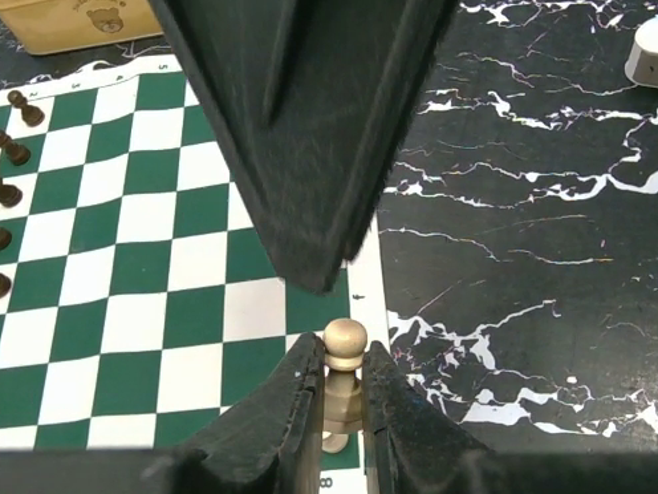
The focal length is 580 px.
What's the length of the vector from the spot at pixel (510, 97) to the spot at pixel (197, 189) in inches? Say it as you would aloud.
Eight inches.
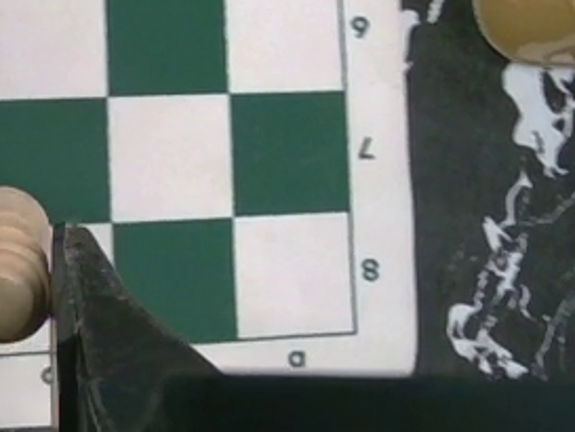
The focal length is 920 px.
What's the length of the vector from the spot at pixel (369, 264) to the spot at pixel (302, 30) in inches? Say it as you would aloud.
Three inches.
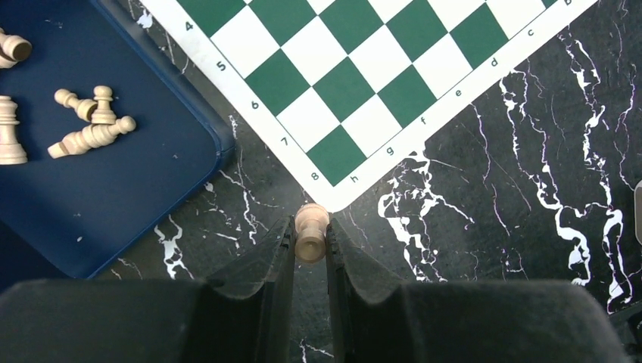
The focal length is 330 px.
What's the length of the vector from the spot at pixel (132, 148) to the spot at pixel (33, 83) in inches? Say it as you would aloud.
Three inches.
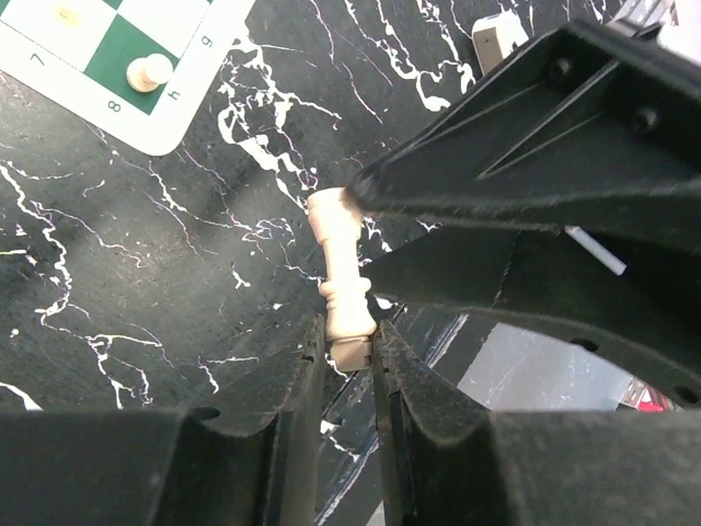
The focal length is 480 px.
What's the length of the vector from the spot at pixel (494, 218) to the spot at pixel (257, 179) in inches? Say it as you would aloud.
Eight inches.
